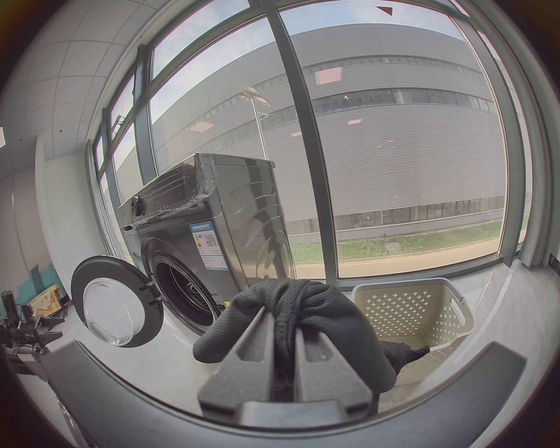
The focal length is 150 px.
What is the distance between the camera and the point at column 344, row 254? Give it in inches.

about 35.6 inches

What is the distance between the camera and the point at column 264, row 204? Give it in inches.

about 18.7 inches

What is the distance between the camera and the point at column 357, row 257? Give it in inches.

about 34.8 inches

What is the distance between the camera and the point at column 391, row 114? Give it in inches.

about 21.5 inches

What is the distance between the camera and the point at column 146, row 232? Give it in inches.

about 14.8 inches

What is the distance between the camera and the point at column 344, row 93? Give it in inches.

about 22.5 inches

